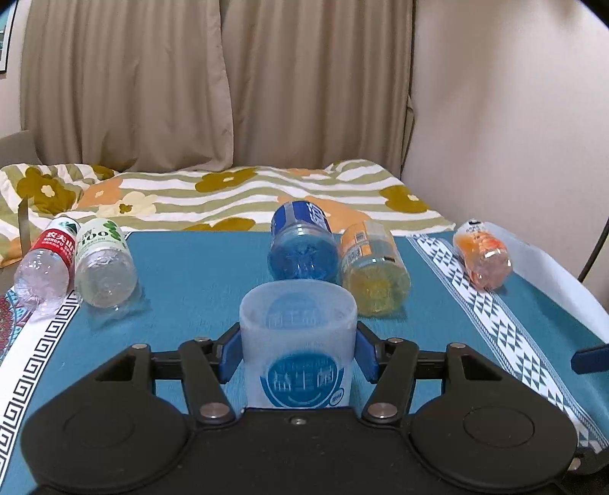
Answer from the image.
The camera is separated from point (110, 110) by 1.088 meters.
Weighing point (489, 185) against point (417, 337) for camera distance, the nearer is point (417, 337).
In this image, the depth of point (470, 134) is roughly 0.871 meters.
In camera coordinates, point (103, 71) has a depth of 0.939 meters.
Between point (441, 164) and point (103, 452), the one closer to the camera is point (103, 452).
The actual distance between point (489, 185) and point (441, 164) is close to 0.310 meters.
